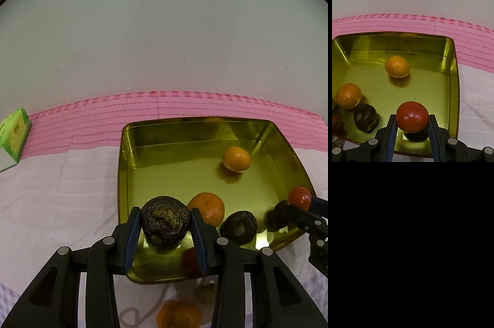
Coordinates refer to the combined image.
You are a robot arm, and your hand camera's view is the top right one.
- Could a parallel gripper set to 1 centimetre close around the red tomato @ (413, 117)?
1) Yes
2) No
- 2)
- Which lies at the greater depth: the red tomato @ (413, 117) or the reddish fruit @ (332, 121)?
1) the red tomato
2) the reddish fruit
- 2)
